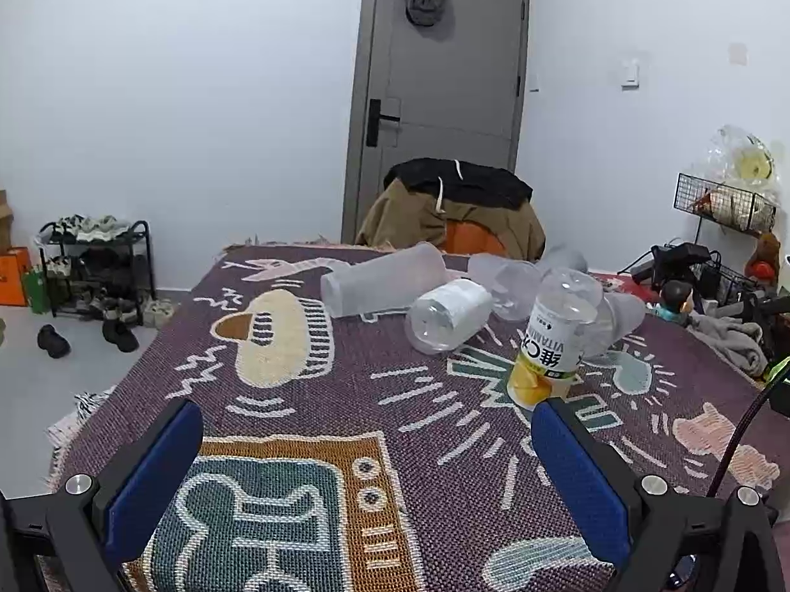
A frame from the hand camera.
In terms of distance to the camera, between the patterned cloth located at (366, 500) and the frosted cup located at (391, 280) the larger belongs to the frosted cup.
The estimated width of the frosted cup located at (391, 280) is 6.9 cm.
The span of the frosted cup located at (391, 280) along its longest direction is 16.6 cm.
